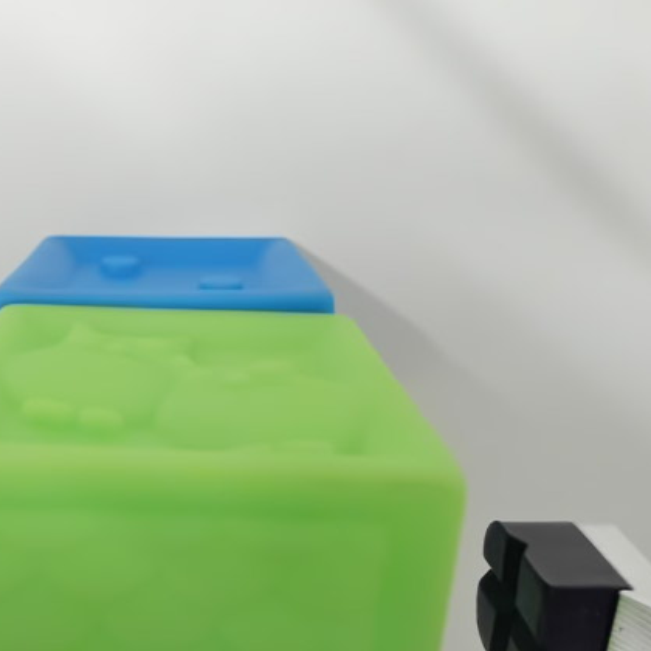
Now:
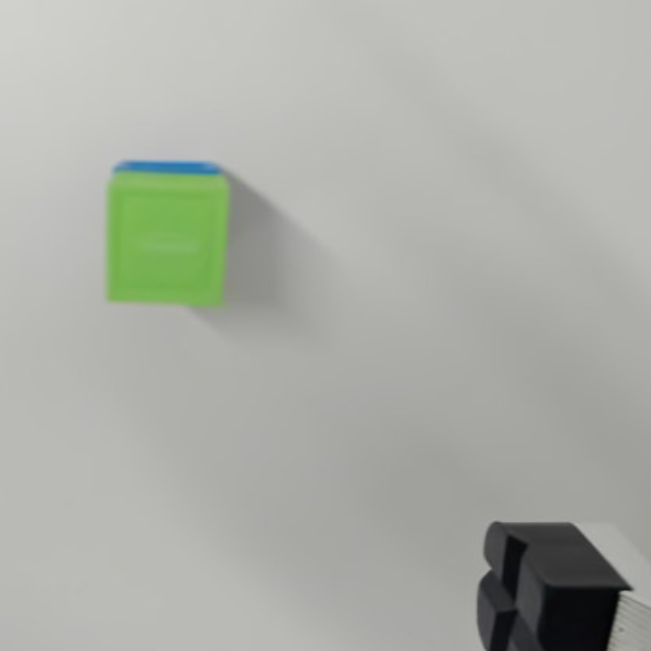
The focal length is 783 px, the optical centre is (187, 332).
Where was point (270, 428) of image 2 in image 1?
out of view
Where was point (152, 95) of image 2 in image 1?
[130, 59]
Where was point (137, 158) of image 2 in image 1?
[91, 229]
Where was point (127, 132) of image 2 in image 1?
[64, 161]
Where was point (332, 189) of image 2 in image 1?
[601, 306]
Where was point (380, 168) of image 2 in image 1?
out of view
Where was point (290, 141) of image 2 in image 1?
[500, 183]
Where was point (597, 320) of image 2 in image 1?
out of view
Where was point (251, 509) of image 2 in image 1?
out of view
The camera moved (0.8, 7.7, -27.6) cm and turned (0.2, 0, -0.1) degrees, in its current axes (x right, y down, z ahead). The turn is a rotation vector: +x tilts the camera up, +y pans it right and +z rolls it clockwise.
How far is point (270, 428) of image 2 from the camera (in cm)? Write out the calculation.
Match in image 1: out of view, so can't triangulate
Depth ≈ 48.9 cm
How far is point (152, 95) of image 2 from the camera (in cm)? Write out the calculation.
Match in image 1: (130, 59)
Lens distortion: small
With the camera's turn undone = (130, 59) rotated by (-0.2, 0, 0.1) degrees = (131, 62)
Disparity in y = 62 - 95 = -33 px
Pixels from centre = 62 - 332 = -270 px
Depth = (focal length * move down - pixels from centre * move ahead) / disparity = (783 * 7.7 - (-270) * (-27.6)) / (-33) = (6029.1 - 7452) / (-33) = -1422.9 / (-33) = 43.1 cm
